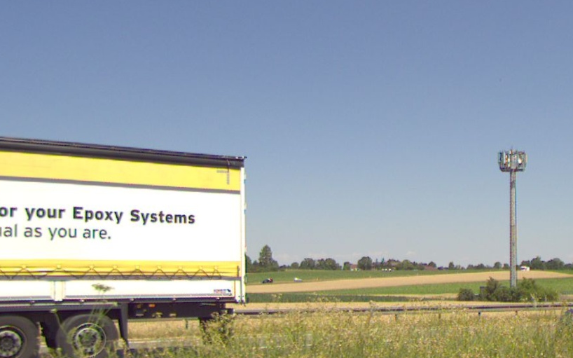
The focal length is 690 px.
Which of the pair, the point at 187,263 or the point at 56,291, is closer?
the point at 56,291

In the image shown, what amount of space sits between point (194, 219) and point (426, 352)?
34.8ft

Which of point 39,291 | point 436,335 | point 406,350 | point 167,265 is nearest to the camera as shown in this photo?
point 406,350

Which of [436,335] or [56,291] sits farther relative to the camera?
[56,291]

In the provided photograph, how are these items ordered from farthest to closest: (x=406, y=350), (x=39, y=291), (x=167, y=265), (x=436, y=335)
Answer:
(x=167, y=265) → (x=39, y=291) → (x=436, y=335) → (x=406, y=350)

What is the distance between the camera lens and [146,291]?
13667 millimetres

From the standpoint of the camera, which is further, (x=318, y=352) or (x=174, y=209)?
(x=174, y=209)

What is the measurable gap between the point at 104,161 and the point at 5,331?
3362 mm

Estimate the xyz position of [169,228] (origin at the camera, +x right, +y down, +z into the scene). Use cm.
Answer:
(-223, 93, 1377)

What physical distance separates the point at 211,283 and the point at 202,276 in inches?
9.4

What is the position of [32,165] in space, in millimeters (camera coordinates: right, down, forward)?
(-4417, -178, 13025)

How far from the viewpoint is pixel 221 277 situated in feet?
46.0

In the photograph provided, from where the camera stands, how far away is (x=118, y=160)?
13.6 meters

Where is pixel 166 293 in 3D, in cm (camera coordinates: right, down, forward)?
(-228, 214, 1356)

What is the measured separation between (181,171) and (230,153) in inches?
43.1

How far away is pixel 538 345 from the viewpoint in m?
4.35

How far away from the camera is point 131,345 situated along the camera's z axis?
3773mm

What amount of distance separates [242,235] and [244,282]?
92 cm

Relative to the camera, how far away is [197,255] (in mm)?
13925

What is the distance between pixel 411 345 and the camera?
3.48m

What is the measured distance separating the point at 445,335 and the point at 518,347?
21.1 inches

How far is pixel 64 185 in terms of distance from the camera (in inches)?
518

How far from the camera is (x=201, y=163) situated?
14.2 m
